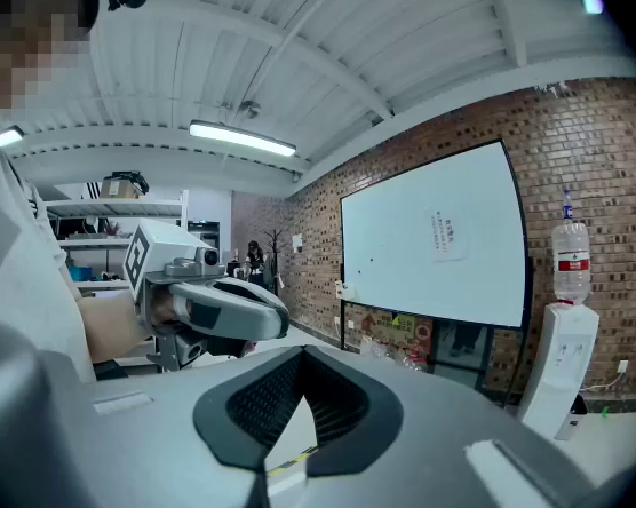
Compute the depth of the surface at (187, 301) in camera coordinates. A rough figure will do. 5in
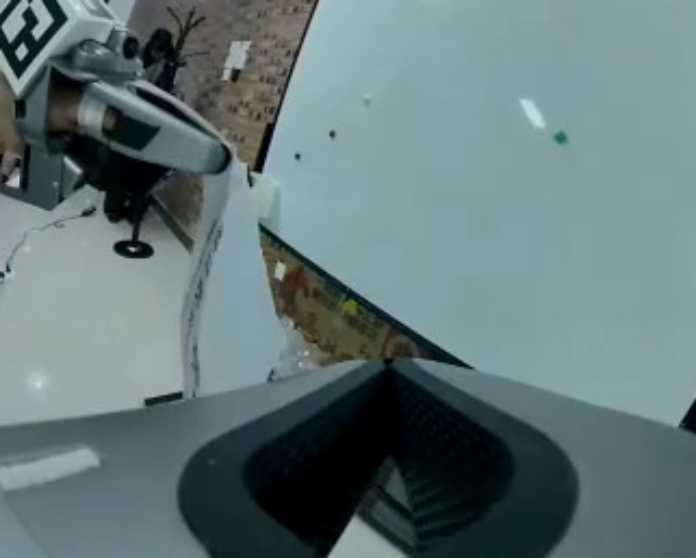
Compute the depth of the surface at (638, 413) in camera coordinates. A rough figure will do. 15in
